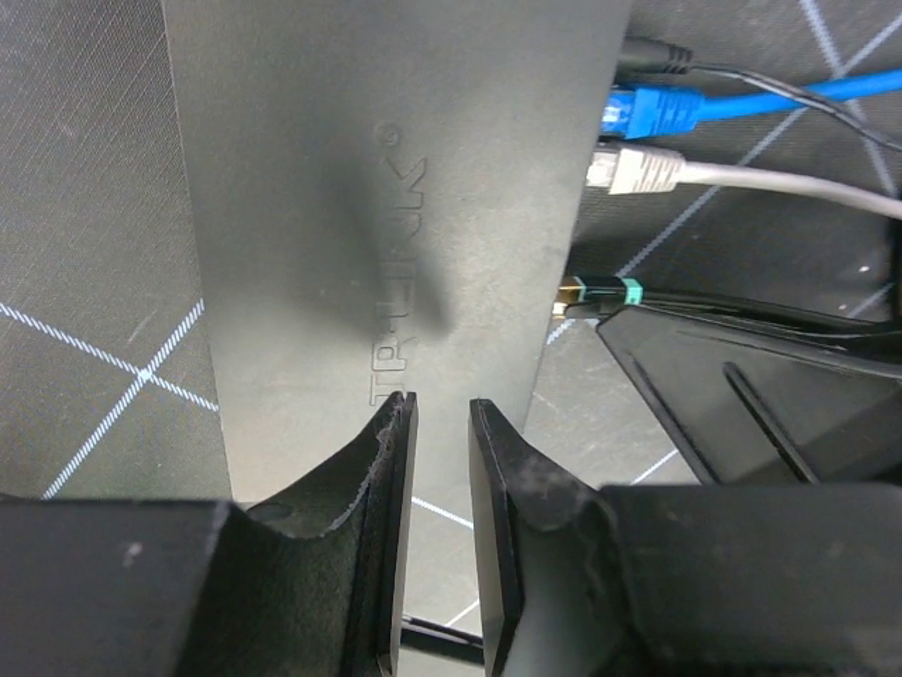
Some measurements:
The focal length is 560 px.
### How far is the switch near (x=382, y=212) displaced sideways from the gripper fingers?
left by 14 mm

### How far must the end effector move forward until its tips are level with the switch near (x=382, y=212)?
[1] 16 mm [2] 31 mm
2

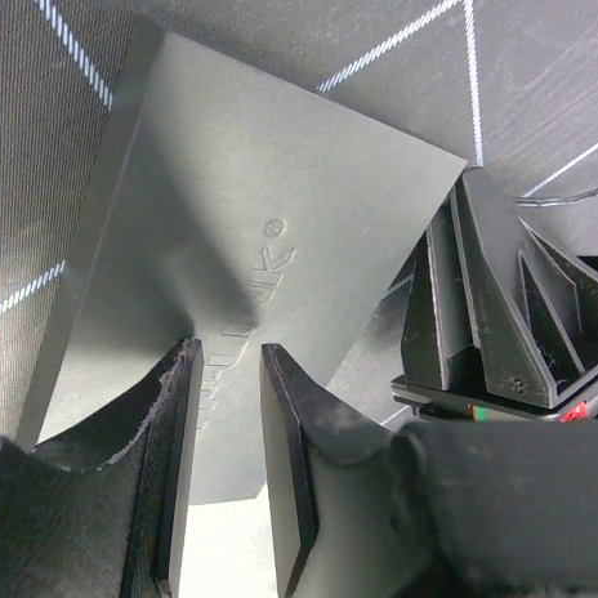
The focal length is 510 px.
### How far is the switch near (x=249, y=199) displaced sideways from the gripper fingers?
right by 7 mm

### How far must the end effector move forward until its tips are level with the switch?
18 mm

